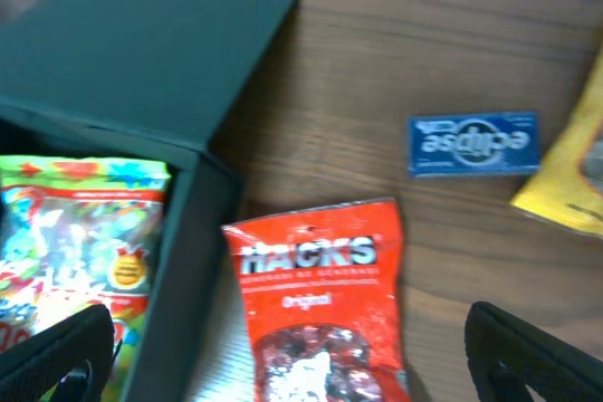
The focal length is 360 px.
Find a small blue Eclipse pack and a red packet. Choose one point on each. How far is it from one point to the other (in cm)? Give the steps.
Small blue Eclipse pack: pixel (475, 142), depth ≈ 22.5 cm
Red packet: pixel (314, 302), depth ≈ 21.9 cm
Offset in the image plane ≈ 14.0 cm
Depth offset = 22.5 − 21.9 = 0.6 cm
Total distance = √(offset in the image plane² + depth offset²) = √(14.0² + 0.6²) = 14.0 cm
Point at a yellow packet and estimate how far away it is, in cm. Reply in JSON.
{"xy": [600, 145], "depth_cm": 21.0}
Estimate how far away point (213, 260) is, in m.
0.252
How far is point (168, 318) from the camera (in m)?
0.205
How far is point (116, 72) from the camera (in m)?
0.228
